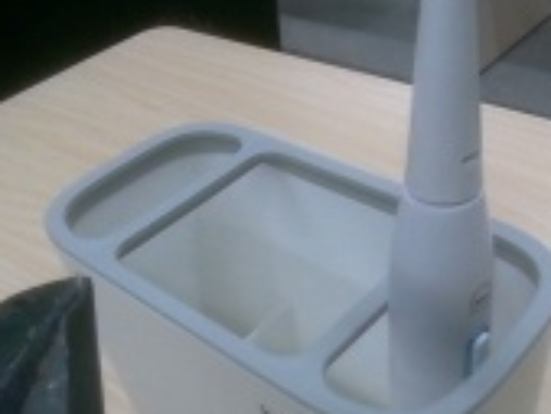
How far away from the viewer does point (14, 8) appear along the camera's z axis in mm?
955

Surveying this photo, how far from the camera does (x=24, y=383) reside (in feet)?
0.246

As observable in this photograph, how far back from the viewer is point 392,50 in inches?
76.95

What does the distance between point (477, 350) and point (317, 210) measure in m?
0.092

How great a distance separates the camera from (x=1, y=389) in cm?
7.0

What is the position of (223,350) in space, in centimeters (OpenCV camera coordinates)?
(-1.2, 3.4, 16.3)

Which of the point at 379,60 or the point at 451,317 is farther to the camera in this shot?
the point at 379,60

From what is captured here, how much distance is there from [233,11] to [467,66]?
1136 millimetres

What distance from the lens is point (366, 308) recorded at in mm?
170

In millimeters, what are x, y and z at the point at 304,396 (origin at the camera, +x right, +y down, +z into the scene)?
(6, 40, 148)

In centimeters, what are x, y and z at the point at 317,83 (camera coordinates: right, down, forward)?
(3.1, -8.7, 51.1)

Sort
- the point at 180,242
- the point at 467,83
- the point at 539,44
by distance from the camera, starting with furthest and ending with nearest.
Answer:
the point at 539,44
the point at 180,242
the point at 467,83

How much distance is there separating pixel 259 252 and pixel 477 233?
0.136m

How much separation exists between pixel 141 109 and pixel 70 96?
0.068m

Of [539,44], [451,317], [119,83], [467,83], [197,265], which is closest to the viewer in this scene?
[467,83]

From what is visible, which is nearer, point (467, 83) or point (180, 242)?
point (467, 83)

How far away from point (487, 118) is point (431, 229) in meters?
0.323

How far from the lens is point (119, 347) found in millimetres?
227

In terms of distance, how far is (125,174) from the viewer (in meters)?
0.239

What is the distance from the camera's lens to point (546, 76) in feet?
5.802

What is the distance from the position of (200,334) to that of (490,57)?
178.7 centimetres

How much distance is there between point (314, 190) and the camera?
0.230 m

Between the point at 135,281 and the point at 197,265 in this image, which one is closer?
the point at 135,281
